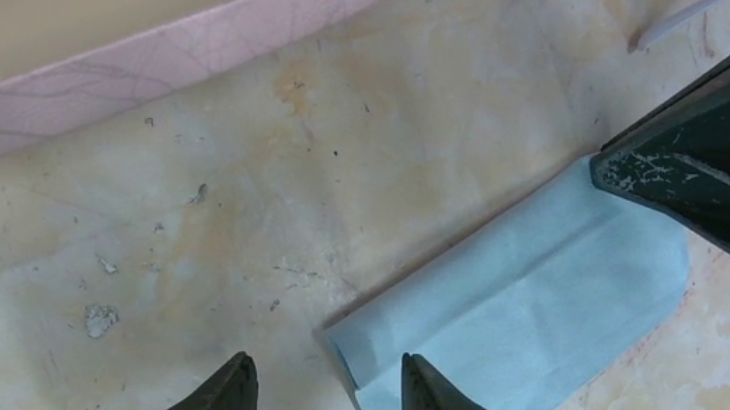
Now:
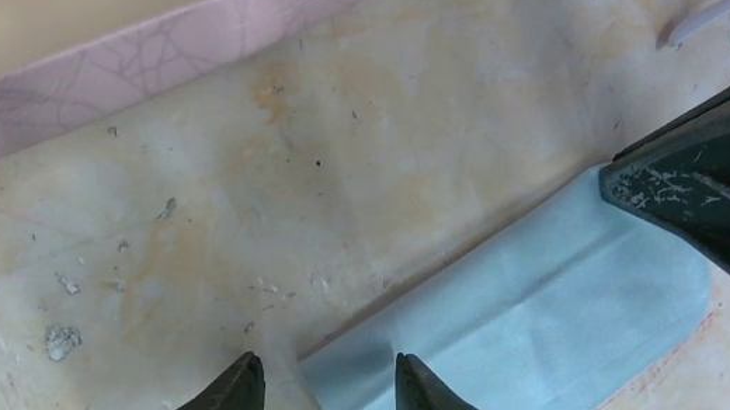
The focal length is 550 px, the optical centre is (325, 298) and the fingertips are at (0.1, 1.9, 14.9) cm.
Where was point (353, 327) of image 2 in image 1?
[369, 301]
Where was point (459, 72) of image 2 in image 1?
[458, 71]
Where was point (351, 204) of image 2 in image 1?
[366, 190]
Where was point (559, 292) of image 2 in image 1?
[557, 269]
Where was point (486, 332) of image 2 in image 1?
[493, 304]
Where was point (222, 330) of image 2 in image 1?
[250, 308]
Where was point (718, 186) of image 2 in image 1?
[696, 163]
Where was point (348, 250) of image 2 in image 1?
[364, 232]
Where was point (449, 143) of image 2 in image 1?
[451, 136]
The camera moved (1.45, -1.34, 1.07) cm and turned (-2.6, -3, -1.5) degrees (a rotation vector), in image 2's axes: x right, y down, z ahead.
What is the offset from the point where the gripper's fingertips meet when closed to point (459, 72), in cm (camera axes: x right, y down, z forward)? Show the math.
Same point in image 1: (458, 71)
Lens distortion: small
Corrected for the turn = (458, 71) rotated by (2.6, 3, 1.5) degrees = (498, 42)
Shift in x = 498 - 459 = 39 px
Pixels from centre = 498 - 325 = 173 px
Depth = (focal length · move right - pixels from centre · move ahead) / shift = (550 · 1.45 - 173 · 1.07) / 39 = (797.5 - 185.11) / 39 = 612.39 / 39 = 15.7 cm
Right of the camera = (x - centre x) · depth / focal length = (459 - 325) · 15.7 / 550 = 3.8 cm
Down from the camera = (y - centre y) · depth / focal length = (72 - 298) · 15.7 / 550 = -6.5 cm
Offset = (right, down, depth) - fingertips = (3.8, -6.5, 15.7) - (0.1, 1.9, 14.9) = (3.7, -8.4, 0.8) cm
Between the fingers? no
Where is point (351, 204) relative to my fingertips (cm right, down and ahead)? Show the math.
Same point in image 1: (366, 190)
Lens distortion: small
Corrected for the turn = (366, 190) rotated by (2.6, 3, 1.5) degrees = (399, 165)
Shift in x = 399 - 351 = 48 px
Pixels from centre = 399 - 325 = 74 px
Depth = (focal length · move right - pixels from centre · move ahead) / shift = (550 · 1.45 - 74 · 1.07) / 48 = (797.5 - 79.18) / 48 = 718.32 / 48 = 15.0 cm
Right of the camera = (x - centre x) · depth / focal length = (351 - 325) · 15.0 / 550 = 0.7 cm
Down from the camera = (y - centre y) · depth / focal length = (204 - 298) · 15.0 / 550 = -2.6 cm
Offset = (right, down, depth) - fingertips = (0.7, -2.6, 15.0) - (0.1, 1.9, 14.9) = (0.6, -4.5, 0.1) cm
Between the fingers? no
